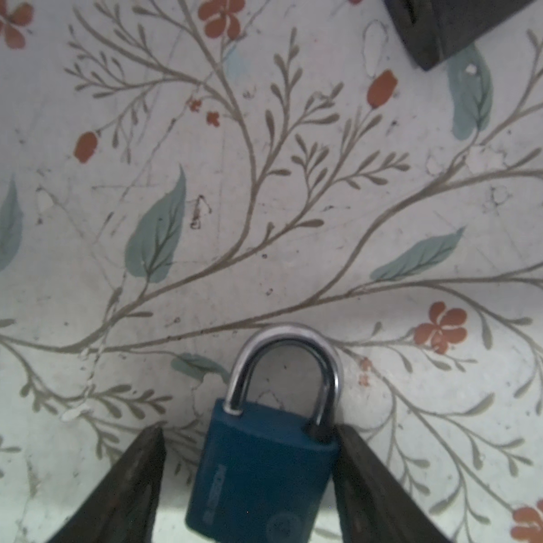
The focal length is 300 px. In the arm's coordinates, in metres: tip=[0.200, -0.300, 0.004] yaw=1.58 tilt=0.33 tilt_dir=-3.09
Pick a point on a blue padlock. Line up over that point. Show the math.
Blue padlock: at (261, 474)
Spot straight below the gripper: (244, 444)
Gap right in the picture: about 0.005 m
Gap up in the picture: about -0.001 m
Picture right, in the arm's axes = (cos(yaw), sin(yaw)) = (cos(1.58), sin(1.58)) = (-0.009, 1.000)
Picture up, in the arm's axes = (-sin(yaw), cos(yaw)) = (-1.000, -0.009)
Move = gap right * picture right + gap up * picture up = 0.005 * (-0.009, 1.000) + (-0.001) * (-1.000, -0.009) = (0.001, 0.005) m
New position = tip + move = (0.200, -0.300) + (0.001, 0.005) = (0.201, -0.295) m
Length of the move = sqrt(0.001^2 + 0.005^2) = 0.005 m
Lined up already (within 0.02 m)? 0.005 < 0.02, so yes
